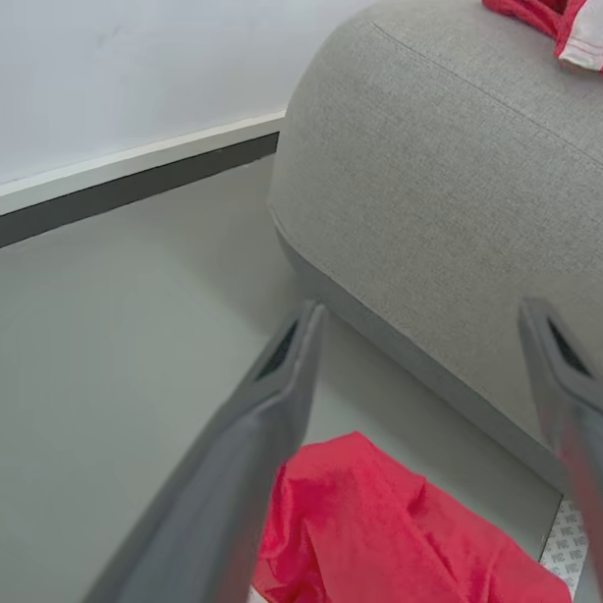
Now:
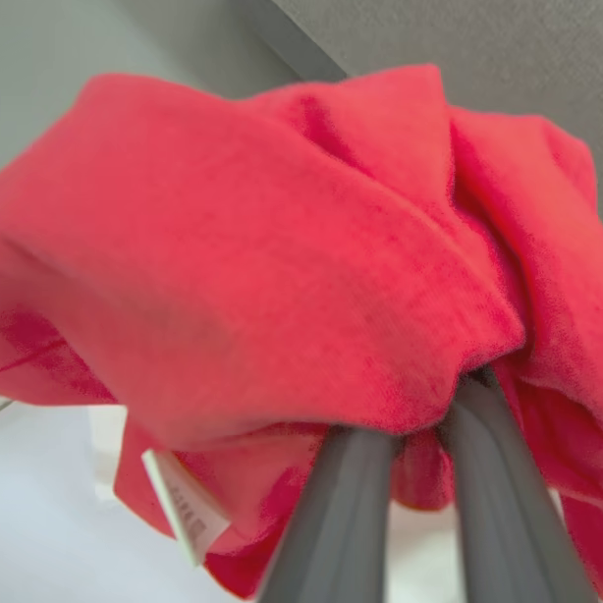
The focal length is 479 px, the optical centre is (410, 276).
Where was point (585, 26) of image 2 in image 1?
[582, 296]
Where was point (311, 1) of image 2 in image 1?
[373, 286]
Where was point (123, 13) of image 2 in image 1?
[222, 297]
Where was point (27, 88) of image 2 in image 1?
[152, 366]
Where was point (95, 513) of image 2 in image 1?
out of view
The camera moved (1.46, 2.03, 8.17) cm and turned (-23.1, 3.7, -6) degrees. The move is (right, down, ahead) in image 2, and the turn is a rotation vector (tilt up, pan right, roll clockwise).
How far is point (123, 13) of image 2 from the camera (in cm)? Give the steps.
Same point in image 1: (222, 297)
Lens distortion: too large to triangulate
Depth by eye ≈ 40.4 cm
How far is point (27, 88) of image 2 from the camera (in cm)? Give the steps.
Same point in image 1: (152, 366)
Lens distortion: too large to triangulate
Depth by eye ≈ 34.4 cm
